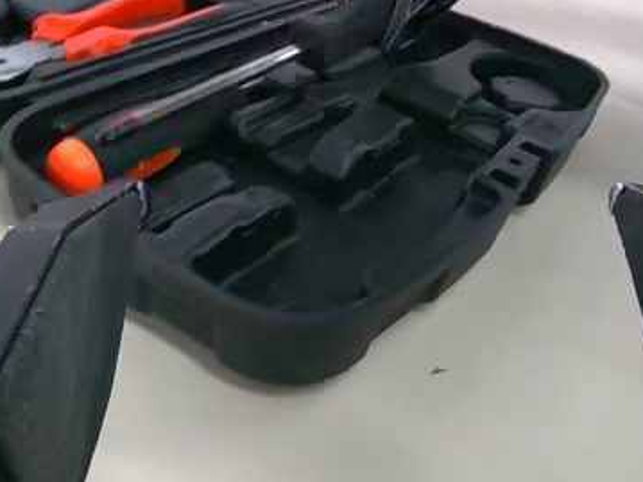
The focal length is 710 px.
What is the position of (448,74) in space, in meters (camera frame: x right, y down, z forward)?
(0.056, -0.074, 0.307)

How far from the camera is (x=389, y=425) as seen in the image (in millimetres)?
179

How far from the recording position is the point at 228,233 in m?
0.203

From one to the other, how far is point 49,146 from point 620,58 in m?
0.340

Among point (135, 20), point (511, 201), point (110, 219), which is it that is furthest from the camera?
point (135, 20)

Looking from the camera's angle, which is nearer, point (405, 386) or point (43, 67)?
point (405, 386)

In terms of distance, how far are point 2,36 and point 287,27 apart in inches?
4.89

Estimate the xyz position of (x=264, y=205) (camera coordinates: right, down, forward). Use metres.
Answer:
(-0.018, -0.011, 0.217)

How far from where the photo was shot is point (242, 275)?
20.9 centimetres

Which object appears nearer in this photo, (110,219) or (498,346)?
(110,219)

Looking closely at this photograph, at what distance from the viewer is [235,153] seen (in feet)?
0.867

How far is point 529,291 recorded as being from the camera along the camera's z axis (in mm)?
229

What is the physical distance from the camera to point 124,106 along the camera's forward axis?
9.84 inches

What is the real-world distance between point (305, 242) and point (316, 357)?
0.054 m

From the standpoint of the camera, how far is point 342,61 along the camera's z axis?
302 millimetres

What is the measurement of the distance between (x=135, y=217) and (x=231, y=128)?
0.544 ft

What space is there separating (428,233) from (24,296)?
180 mm

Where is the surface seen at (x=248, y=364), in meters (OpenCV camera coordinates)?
(-0.018, 0.031, 0.181)

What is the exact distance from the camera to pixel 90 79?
25.7 centimetres

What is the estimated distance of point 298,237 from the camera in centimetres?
22.8

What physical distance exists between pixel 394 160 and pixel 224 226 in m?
0.088

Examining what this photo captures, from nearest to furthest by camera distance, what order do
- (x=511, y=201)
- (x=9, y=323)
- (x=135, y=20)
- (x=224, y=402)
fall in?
(x=9, y=323) → (x=224, y=402) → (x=511, y=201) → (x=135, y=20)

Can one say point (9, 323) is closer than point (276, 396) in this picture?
Yes
